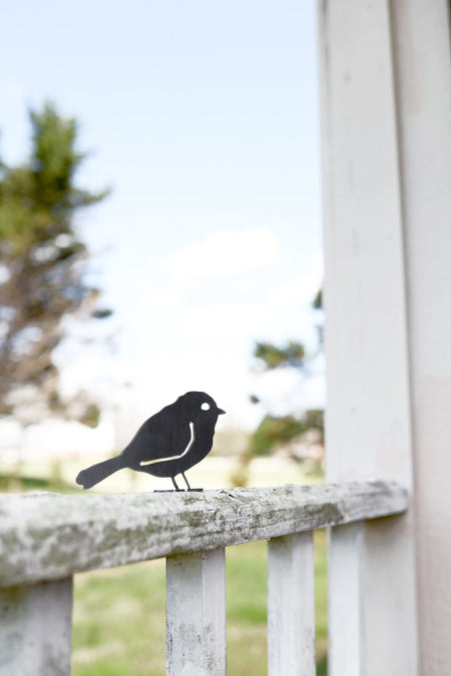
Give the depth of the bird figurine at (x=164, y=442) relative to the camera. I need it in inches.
Approximately 29.1 inches
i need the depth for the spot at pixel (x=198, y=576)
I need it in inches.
Approximately 29.2 inches
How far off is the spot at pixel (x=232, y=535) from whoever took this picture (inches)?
Approximately 29.8 inches
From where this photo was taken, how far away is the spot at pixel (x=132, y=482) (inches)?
Approximately 28.9 inches
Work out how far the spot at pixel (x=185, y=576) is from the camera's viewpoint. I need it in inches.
Approximately 29.5 inches
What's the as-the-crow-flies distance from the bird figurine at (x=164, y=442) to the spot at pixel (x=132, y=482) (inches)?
Approximately 1.8 inches
